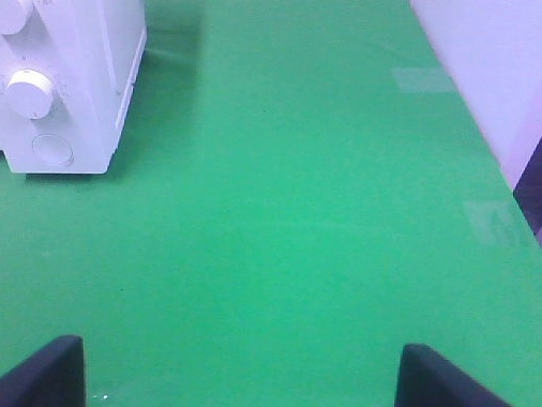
L/R of the microwave at <75, 63> w.r.t. gripper = left
approach-axis distance from the fingertips to the microwave at <75, 63> (cm) = 35.2
